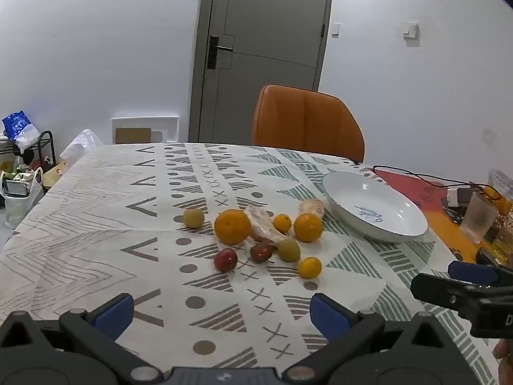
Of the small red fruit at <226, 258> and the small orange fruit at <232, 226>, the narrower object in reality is the small red fruit.
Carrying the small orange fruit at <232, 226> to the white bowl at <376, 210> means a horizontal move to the right in the frame.
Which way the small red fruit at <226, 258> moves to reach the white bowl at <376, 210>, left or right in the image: right.
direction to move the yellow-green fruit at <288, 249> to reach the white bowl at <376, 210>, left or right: right
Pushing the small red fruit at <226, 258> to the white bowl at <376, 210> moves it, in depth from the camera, farther
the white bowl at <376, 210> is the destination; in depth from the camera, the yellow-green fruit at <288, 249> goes farther
